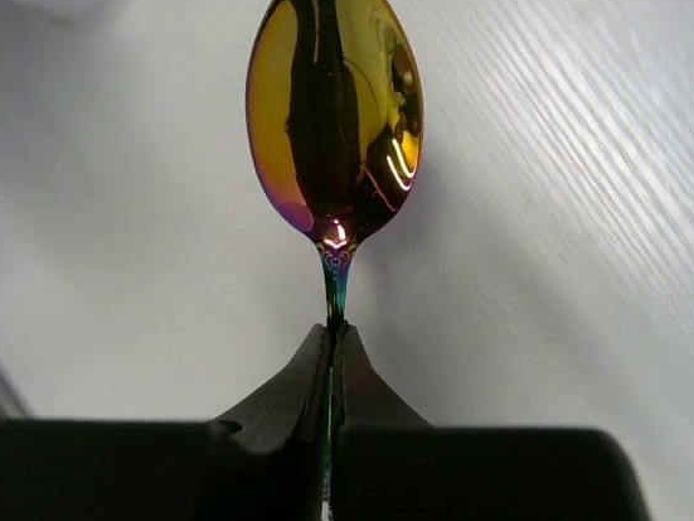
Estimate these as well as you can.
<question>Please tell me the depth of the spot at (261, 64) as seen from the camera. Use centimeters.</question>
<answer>roughly 11.8 cm</answer>
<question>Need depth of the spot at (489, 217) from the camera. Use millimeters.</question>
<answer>roughly 202 mm</answer>
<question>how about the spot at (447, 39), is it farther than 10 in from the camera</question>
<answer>no</answer>
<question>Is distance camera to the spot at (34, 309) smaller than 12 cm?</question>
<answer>no</answer>
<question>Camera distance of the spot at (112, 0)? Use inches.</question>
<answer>roughly 9.1 in</answer>
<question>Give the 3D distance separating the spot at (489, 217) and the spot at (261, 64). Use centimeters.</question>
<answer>roughly 11.9 cm</answer>
